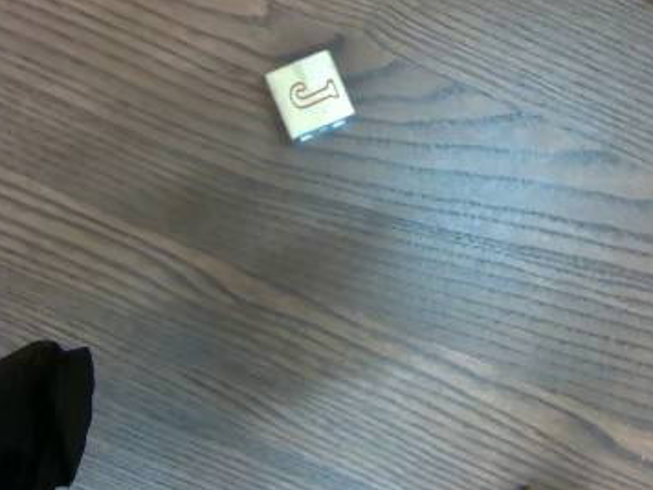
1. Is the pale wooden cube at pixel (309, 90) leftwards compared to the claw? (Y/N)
Y.
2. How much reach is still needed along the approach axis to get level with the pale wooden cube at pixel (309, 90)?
About 0.174 m.
